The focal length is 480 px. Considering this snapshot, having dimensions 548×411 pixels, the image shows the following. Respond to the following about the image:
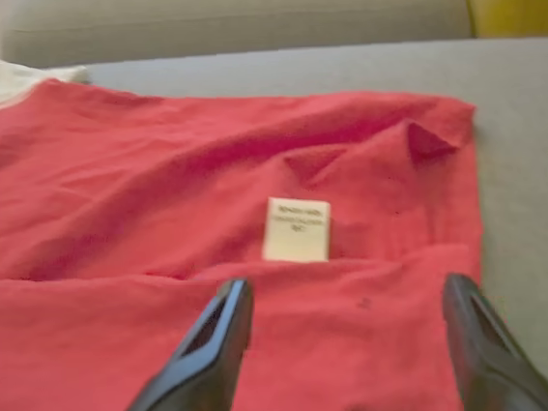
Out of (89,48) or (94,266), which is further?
(89,48)

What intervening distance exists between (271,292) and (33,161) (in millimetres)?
178

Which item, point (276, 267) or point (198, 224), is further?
point (198, 224)

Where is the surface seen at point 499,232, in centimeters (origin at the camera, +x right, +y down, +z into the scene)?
(10.0, 1.2, 20.2)

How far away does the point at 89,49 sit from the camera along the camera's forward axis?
57.5cm

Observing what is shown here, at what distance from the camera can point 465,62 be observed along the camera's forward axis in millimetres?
322

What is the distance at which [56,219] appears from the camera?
0.780 ft

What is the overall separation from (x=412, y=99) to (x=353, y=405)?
6.53 inches

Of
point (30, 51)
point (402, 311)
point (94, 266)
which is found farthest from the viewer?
point (30, 51)

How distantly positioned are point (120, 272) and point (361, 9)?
410mm

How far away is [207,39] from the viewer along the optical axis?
1.789ft

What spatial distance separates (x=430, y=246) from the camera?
0.184 metres

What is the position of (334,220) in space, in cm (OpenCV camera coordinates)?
(2.7, 0.7, 21.0)

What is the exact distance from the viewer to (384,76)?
1.048 ft

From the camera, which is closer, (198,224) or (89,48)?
(198,224)

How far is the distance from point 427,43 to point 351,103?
0.153 metres

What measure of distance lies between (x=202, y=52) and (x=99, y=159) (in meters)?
0.310

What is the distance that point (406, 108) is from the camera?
0.245m

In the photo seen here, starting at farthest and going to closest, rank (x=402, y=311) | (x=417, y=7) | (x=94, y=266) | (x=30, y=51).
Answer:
(x=30, y=51) → (x=417, y=7) → (x=94, y=266) → (x=402, y=311)

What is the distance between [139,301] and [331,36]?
1.353 feet

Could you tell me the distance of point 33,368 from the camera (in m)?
0.178

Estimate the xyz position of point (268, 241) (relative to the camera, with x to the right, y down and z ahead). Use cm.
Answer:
(-0.2, 1.4, 19.1)

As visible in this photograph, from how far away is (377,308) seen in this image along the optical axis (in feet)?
0.528
